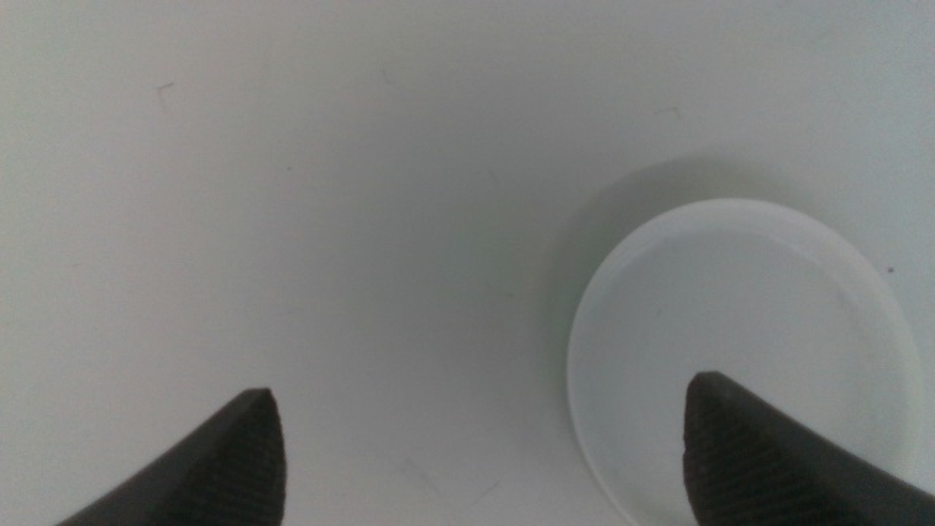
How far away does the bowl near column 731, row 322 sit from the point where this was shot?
36.9 centimeters
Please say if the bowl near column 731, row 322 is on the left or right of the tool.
Right
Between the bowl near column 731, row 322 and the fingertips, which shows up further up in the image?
The bowl near column 731, row 322
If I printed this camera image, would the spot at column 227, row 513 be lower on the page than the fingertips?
Yes
